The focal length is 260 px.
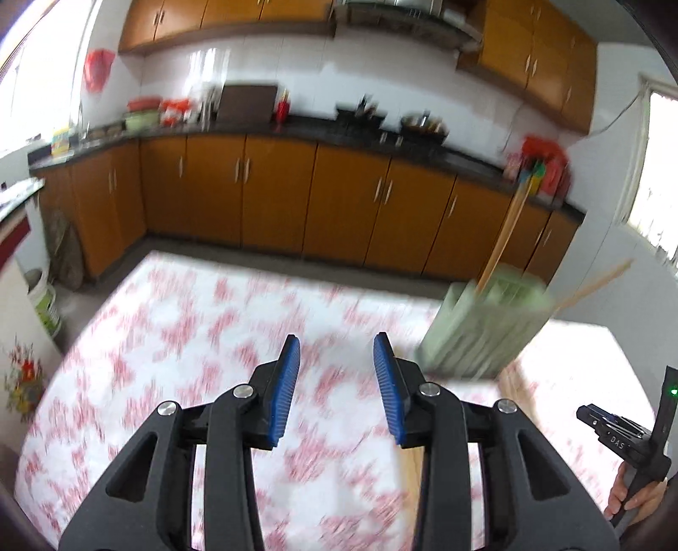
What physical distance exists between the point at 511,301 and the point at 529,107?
2138 mm

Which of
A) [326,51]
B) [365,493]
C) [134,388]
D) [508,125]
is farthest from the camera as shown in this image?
[508,125]

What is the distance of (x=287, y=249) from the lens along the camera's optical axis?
4.996 feet

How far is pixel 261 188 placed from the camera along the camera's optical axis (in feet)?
4.273

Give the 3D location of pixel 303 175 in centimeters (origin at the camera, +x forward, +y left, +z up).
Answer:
(126.4, 17.9, 51.0)

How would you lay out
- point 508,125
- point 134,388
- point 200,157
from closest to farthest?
point 134,388 < point 200,157 < point 508,125

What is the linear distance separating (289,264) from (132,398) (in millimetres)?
1352

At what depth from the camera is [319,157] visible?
3.956 ft

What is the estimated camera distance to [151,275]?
0.351 meters

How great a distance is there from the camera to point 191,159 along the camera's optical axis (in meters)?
1.185

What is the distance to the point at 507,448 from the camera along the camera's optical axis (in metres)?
0.048

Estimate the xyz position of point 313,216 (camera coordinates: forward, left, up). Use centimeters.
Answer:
(139.7, 13.3, 31.9)

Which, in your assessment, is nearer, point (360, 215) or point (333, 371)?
point (333, 371)

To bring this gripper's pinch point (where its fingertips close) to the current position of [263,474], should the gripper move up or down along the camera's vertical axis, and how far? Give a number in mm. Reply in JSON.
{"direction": "down", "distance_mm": 144}

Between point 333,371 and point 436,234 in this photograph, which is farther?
point 436,234

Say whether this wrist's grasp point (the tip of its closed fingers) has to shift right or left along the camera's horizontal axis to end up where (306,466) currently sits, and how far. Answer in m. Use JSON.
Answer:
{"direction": "left", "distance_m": 0.029}

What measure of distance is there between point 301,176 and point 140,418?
1.268m

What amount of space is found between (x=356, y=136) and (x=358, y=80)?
556 millimetres

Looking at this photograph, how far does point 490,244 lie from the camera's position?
1.441 m

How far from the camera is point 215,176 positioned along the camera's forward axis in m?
1.252

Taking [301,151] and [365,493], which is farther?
[301,151]

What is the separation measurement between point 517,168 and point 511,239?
0.662 m

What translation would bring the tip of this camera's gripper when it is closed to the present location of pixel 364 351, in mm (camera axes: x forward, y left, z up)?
(193, -33, -62)

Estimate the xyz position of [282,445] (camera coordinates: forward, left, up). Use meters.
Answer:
(0.206, 0.053, -0.161)

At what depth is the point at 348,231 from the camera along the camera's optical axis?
1.444 m

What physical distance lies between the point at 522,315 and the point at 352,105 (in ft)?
5.725

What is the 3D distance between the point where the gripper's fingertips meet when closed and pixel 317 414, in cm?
15.7
